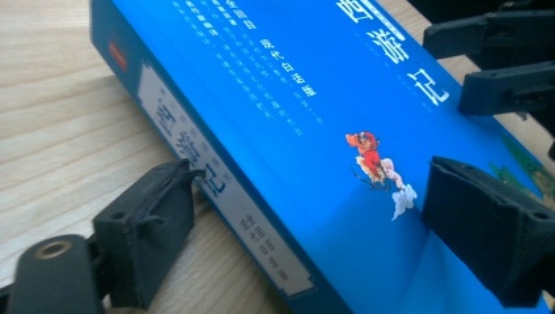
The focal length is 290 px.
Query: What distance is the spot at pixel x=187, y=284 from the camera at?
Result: 100 mm
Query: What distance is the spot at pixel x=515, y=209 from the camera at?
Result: 60 mm
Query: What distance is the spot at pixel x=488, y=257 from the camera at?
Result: 66 mm
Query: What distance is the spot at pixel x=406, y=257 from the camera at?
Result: 80 mm
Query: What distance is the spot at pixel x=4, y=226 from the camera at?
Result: 86 mm
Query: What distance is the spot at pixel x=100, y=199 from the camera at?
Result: 101 mm
